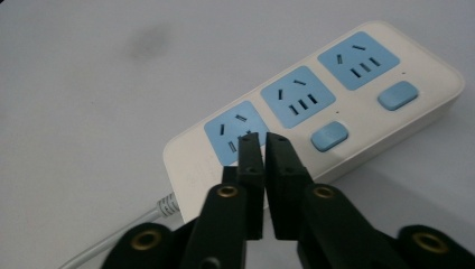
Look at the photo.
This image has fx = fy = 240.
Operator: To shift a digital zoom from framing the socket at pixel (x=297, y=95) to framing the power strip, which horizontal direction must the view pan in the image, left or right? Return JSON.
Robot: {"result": "right"}
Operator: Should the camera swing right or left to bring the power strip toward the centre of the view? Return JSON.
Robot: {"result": "right"}
